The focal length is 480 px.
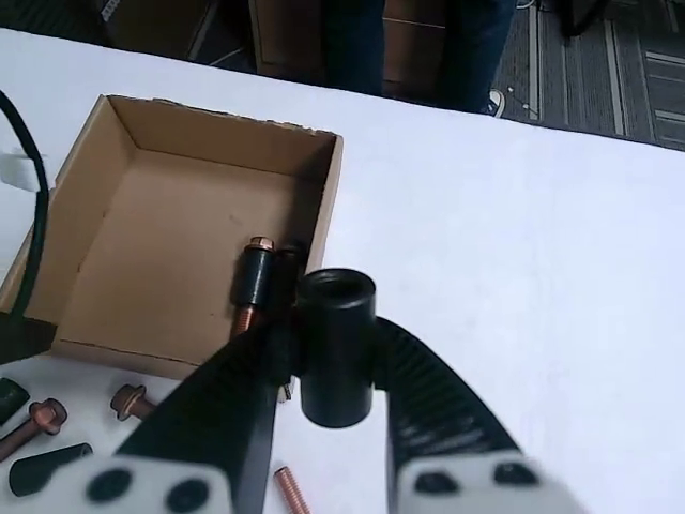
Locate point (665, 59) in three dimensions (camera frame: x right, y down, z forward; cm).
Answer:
(91.9, -58.0, 141.1)

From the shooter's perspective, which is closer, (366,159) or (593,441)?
(593,441)

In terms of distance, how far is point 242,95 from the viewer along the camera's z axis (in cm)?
37.2

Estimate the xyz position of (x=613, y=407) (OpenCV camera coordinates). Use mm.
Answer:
(154, 88, 284)

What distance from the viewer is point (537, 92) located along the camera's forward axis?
4.331 ft

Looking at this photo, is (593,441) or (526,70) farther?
(526,70)

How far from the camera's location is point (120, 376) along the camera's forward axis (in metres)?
0.275

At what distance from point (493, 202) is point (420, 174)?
56 millimetres

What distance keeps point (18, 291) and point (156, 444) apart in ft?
0.731

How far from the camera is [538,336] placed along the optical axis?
0.300 meters

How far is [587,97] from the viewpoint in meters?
1.322

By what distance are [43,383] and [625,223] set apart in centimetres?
38.3

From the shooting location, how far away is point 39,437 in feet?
0.848

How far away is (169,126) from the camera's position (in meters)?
0.324

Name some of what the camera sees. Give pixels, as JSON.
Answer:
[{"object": "held sleeve", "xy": [334, 305]}]

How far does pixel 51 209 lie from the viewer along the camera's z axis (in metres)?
0.278

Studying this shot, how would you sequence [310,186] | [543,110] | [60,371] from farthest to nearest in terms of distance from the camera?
1. [543,110]
2. [310,186]
3. [60,371]

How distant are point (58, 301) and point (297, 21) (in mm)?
1115
